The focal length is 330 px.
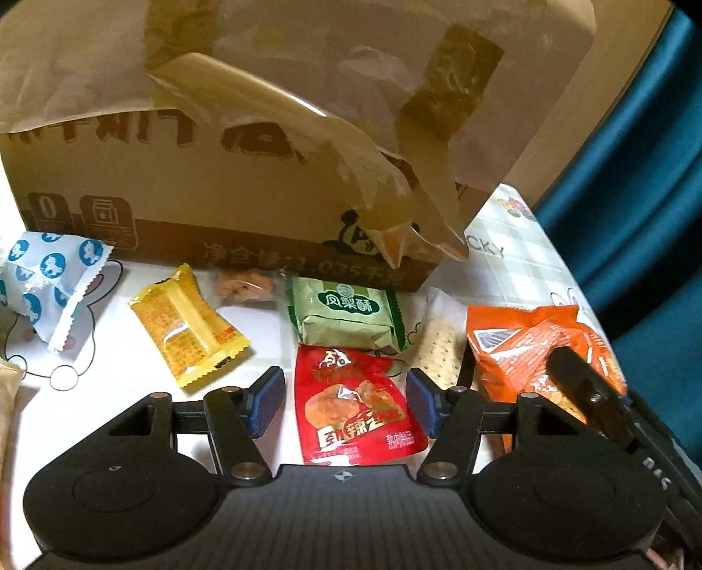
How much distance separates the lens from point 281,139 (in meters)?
0.117

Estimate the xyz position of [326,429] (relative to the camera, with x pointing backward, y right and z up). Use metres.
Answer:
(-0.147, -0.009, -0.064)

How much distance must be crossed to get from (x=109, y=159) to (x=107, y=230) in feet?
0.154

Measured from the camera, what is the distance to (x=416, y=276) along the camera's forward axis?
0.676 feet

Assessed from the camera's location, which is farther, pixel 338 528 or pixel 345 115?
pixel 345 115

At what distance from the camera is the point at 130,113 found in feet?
0.303

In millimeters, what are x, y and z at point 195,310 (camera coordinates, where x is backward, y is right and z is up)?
(-155, -77, -8)

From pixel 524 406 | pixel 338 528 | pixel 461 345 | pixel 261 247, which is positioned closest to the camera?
pixel 338 528

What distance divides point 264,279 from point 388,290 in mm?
79

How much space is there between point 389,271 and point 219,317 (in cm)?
10.2

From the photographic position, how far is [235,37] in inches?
3.12

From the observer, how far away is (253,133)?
0.113m

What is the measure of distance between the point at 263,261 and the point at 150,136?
0.303ft

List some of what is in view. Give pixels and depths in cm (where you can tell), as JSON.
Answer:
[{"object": "yellow packet", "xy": [189, 329], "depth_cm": 15.0}, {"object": "small brown snack", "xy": [244, 287], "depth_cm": 17.8}, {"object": "red snack packet", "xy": [351, 404], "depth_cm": 15.8}, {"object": "taped cardboard box", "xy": [220, 184], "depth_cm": 13.0}, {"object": "green packet", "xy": [347, 316], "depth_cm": 17.8}, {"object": "clear cracker pack", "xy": [439, 347]}]

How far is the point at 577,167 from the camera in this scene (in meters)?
0.398

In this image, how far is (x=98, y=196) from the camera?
0.393ft

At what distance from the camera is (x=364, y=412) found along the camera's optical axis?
0.512 feet

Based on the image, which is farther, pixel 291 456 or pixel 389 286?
pixel 389 286
